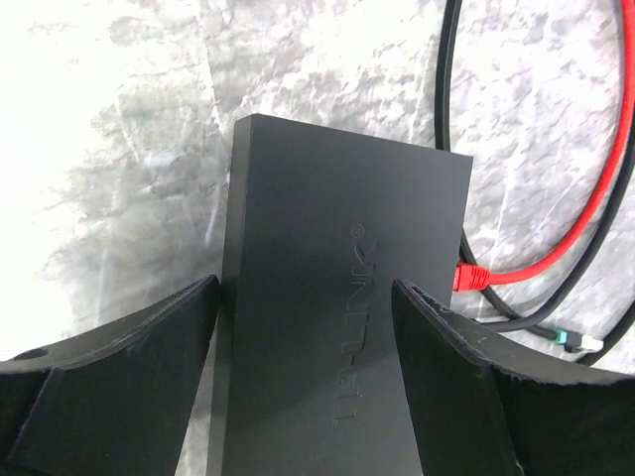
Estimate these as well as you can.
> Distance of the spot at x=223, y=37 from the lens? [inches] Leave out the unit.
5.5
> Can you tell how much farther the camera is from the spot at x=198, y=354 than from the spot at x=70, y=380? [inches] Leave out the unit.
2.7
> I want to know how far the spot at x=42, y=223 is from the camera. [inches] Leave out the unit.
5.0
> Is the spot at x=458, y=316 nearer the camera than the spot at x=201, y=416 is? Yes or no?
yes
